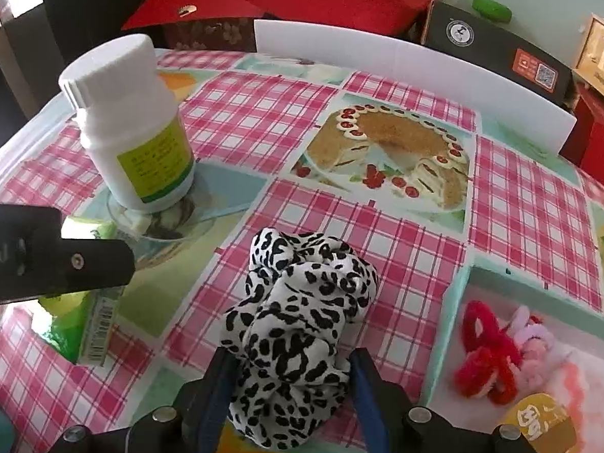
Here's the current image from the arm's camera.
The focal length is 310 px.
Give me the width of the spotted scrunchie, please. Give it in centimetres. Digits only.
4.5
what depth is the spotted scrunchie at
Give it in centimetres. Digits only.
11.5
